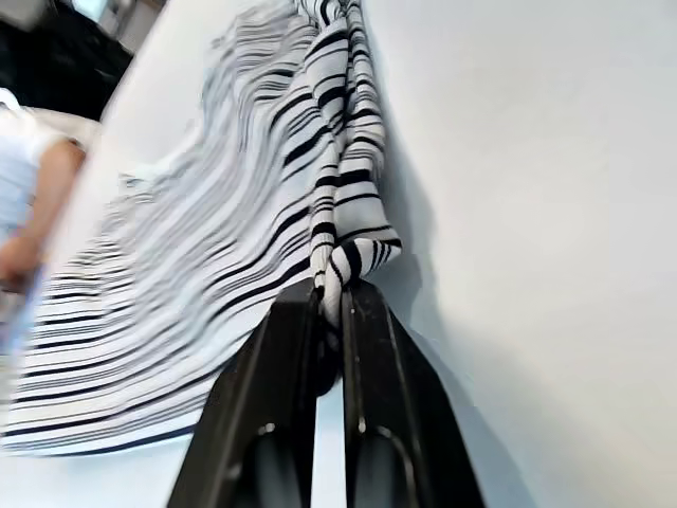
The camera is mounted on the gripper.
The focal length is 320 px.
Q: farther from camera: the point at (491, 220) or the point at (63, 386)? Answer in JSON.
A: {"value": "point at (63, 386)"}
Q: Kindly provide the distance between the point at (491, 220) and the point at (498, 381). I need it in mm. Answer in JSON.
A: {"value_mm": 46}
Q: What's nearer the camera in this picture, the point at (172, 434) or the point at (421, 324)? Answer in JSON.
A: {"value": "point at (421, 324)"}
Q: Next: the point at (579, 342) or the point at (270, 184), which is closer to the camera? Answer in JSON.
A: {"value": "point at (579, 342)"}
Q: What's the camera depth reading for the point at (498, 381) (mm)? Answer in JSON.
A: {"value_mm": 83}
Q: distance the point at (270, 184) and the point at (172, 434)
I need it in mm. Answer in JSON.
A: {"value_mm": 131}
